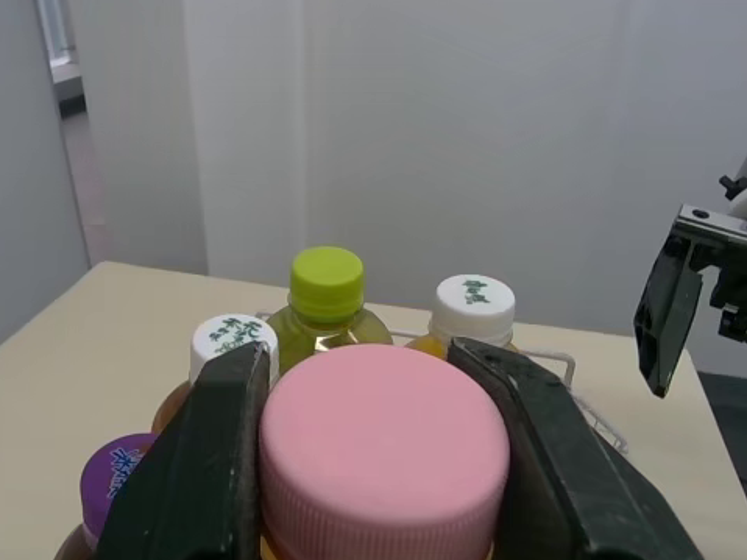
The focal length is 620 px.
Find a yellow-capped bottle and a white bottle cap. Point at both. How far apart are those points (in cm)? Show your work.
Yellow-capped bottle: pixel (326, 315), depth ~ 25.5 cm
White bottle cap: pixel (476, 306), depth ~ 22.1 cm
Difference across the image ~ 5.3 cm
Depth difference = 25.5 - 22.1 = 3.4 cm
Straight-line distance = sqrt(difference across the image**2 + depth difference**2) = sqrt(5.3**2 + 3.4**2) = 6.3 cm
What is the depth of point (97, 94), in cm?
89.6
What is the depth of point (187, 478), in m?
0.062
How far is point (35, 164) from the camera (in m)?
0.844
